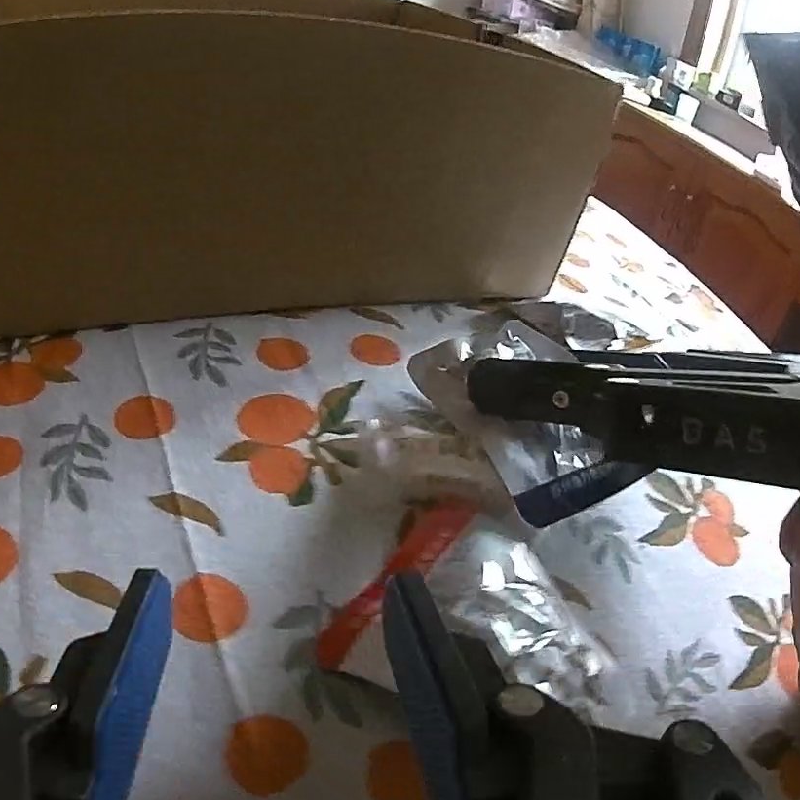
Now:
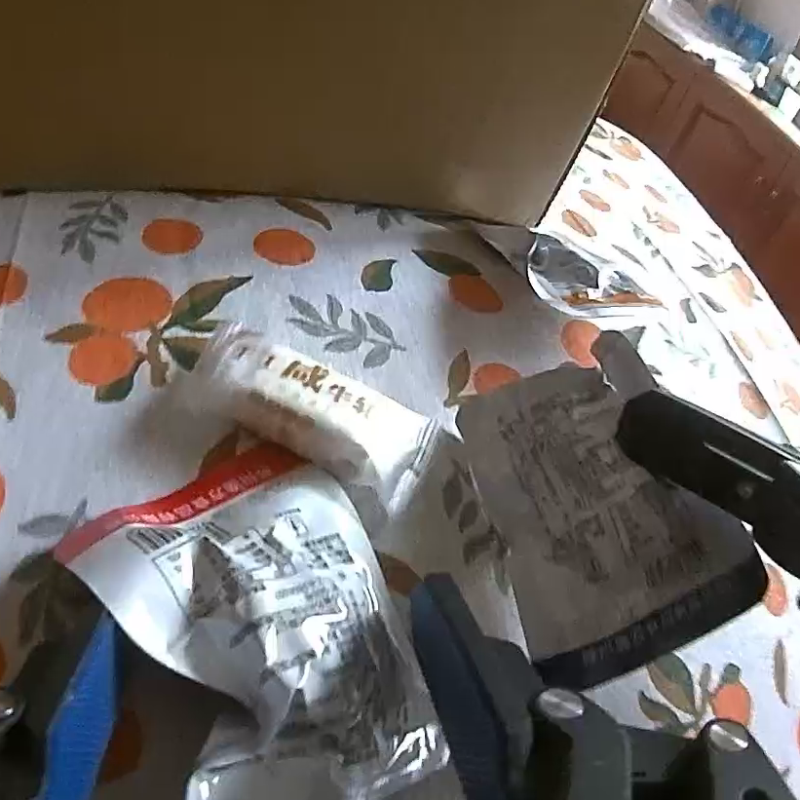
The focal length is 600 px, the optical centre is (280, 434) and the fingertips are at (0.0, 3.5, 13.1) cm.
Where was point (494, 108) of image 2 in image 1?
[515, 207]
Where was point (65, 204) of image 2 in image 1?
[171, 333]
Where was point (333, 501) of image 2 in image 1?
[514, 549]
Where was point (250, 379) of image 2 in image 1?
[421, 464]
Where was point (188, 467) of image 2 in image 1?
[388, 548]
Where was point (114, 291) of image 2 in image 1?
[260, 409]
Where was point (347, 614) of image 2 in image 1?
[561, 638]
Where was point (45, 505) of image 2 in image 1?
[287, 601]
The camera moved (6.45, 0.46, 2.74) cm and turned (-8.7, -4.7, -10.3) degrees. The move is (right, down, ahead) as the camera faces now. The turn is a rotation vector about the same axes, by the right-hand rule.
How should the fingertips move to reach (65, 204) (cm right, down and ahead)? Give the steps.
In image 1: (171, 333)
Lens distortion: too large to triangulate
Depth by eye ≈ 19.6 cm
Right of the camera ≈ -7.8 cm
Down from the camera ≈ -8.3 cm
From the fingertips = (right, down, depth) − fingertips = (-7.8, -8.3, 19.6) − (0.0, 3.5, 13.1) = (-7.8, -11.8, 6.5) cm
If I closed now, would that point be between the fingertips? no
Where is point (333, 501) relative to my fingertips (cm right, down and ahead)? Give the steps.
In image 1: (514, 549)
Lens distortion: large, but it has little effect on this depth
Corrected for the turn = (514, 549) rotated by (8.7, 4.7, 10.3) degrees = (550, 504)
Disparity in x = 550 − 333 = 217 px
Pixels from centre = 550 − 280 = 270 px
Depth = (focal length × move right − pixels from centre × move ahead) / disparity = (600 × 6.45 − 270 × 2.74) / 217 = (3870 − 739.8) / 217 = 3130.2 / 217 = 14.4 cm
Right of the camera = (x − centre x) × depth / focal length = (333 − 280) × 14.4 / 600 = 1.3 cm
Down from the camera = (y − centre y) × depth / focal length = (501 − 434) × 14.4 / 600 = 1.6 cm
From the fingertips = (right, down, depth) − fingertips = (1.3, 1.6, 14.4) − (0.0, 3.5, 13.1) = (1.3, -1.9, 1.3) cm
If I closed now, would that point be between the fingertips? no
